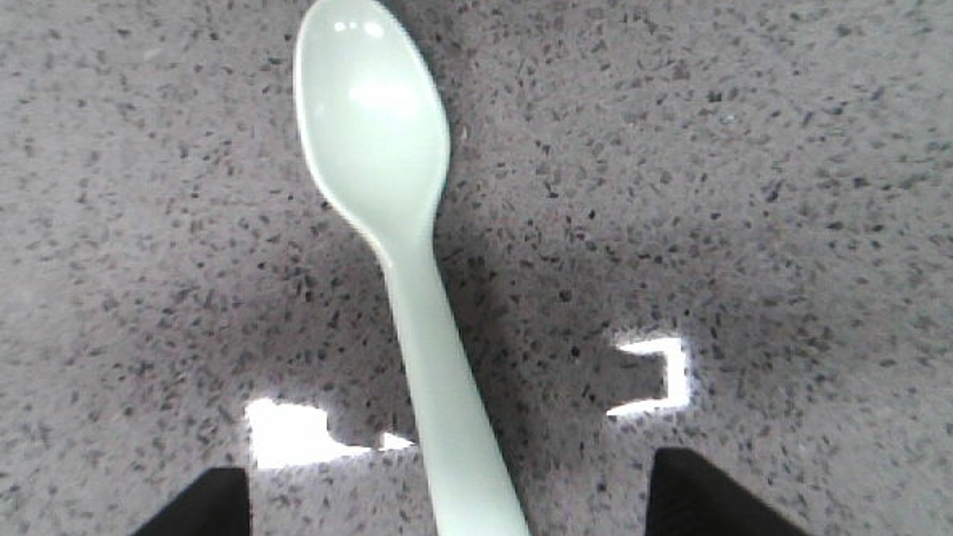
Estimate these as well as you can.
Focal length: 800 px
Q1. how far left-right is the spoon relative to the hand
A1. 1.5 centimeters left

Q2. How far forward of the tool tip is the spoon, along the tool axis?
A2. 7.3 centimeters

